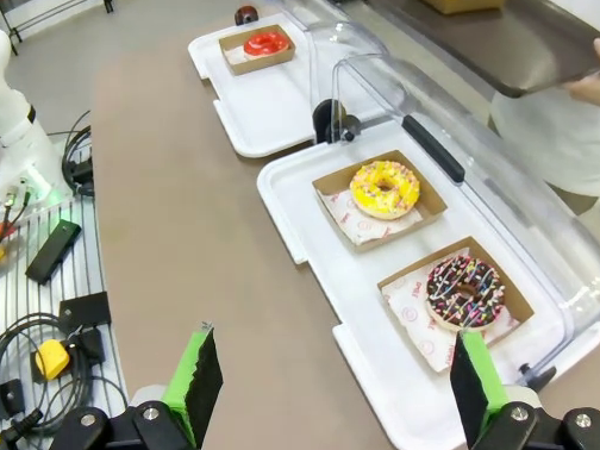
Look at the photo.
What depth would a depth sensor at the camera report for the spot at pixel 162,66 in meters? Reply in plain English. From where the picture was taken, the spot at pixel 162,66 is about 0.892 m away.
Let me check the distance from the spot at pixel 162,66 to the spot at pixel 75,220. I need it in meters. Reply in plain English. The Euclidean distance from the spot at pixel 162,66 to the spot at pixel 75,220 measures 0.389 m.
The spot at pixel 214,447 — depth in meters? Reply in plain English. The spot at pixel 214,447 is at a depth of 0.422 m.
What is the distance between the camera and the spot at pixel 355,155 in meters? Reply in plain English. The depth at the spot at pixel 355,155 is 0.640 m.
